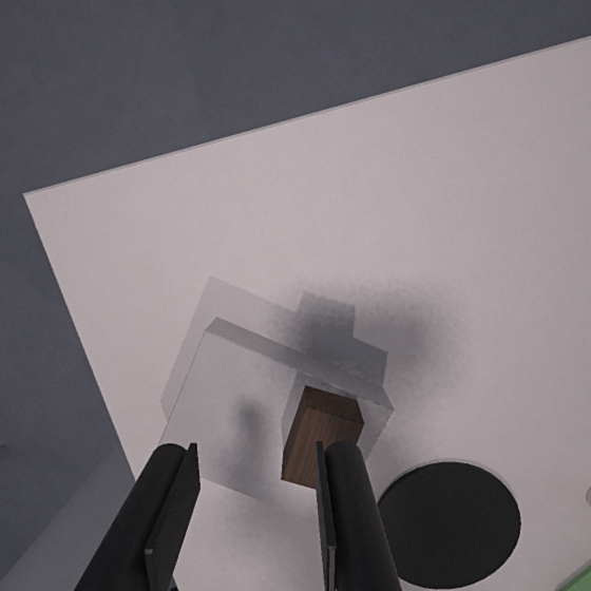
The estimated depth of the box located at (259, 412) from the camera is 19.7 cm.
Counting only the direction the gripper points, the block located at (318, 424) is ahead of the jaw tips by 6.8 cm.
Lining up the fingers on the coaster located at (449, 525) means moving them 11.7 cm to the right and 14.1 cm down.
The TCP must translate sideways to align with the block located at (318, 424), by 2.3 cm to the right.
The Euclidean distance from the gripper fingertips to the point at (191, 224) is 14.9 cm.
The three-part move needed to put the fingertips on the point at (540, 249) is 15.6 cm to the right, 4.7 cm up and 12.0 cm forward.
